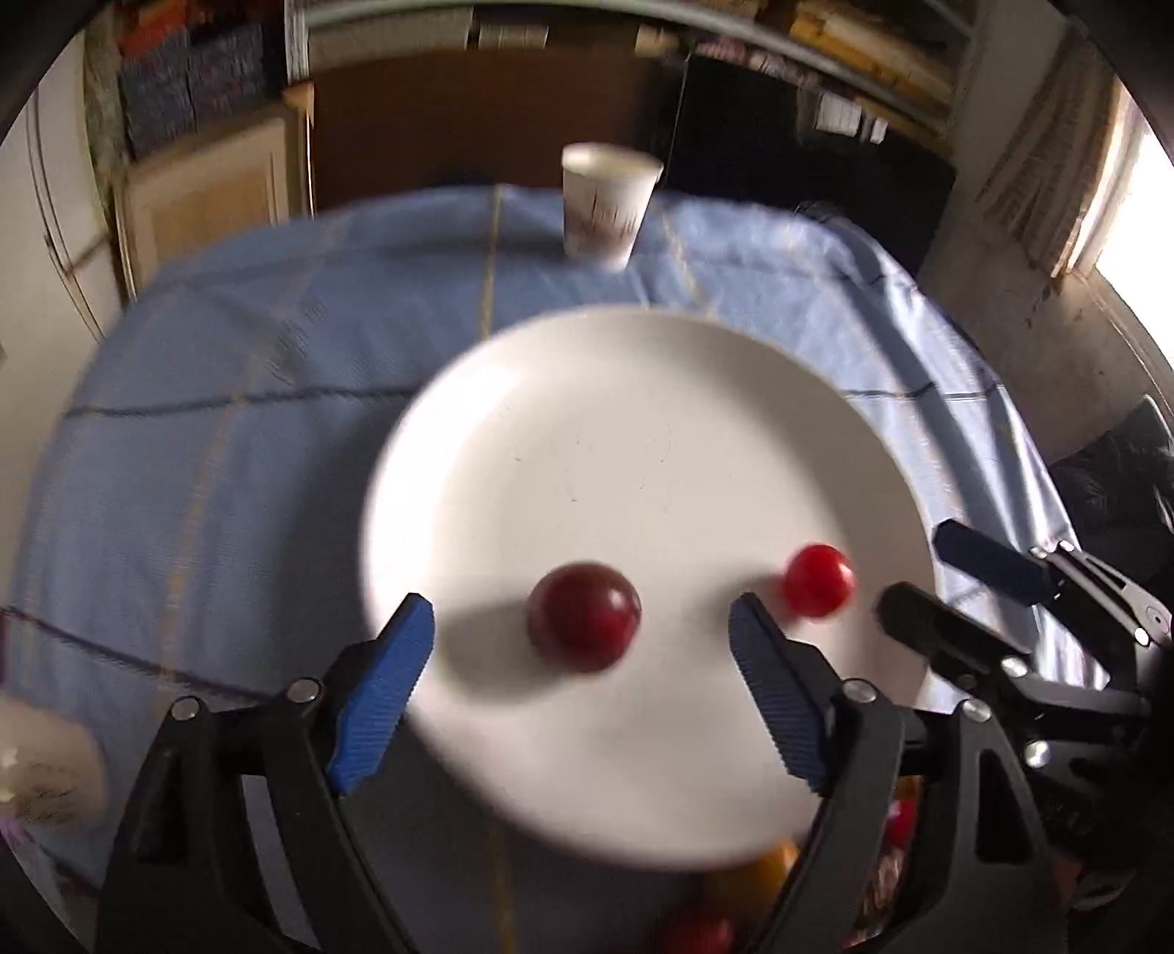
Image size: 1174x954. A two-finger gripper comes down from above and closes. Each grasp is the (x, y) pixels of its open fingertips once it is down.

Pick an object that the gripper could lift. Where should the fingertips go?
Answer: [[774, 540], [834, 642]]

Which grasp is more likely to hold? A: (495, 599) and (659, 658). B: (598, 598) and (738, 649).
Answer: A

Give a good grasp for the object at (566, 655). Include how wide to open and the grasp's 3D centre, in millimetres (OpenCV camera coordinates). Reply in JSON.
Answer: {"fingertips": [[505, 594], [649, 663]], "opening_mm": 60, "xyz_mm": [-1, 54, 160]}

